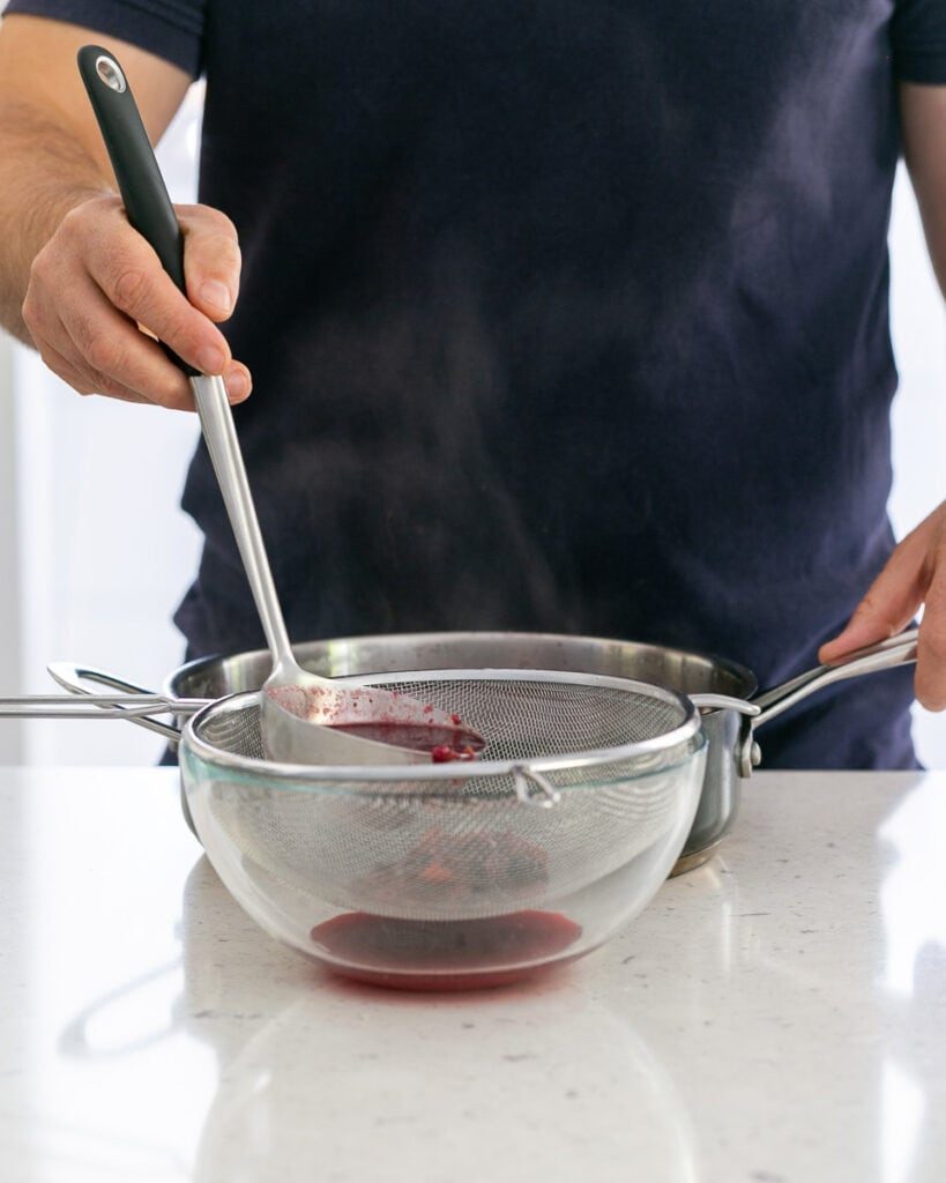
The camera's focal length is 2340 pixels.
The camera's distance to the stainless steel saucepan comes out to forty-four inches.
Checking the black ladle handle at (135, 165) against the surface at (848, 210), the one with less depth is the black ladle handle at (135, 165).
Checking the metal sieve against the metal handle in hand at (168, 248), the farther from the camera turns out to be the metal handle in hand.
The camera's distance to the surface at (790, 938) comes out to thirty-seven inches.
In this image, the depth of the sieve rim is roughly thirty-three inches.
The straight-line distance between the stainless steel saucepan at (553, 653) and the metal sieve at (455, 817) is eleven inches.
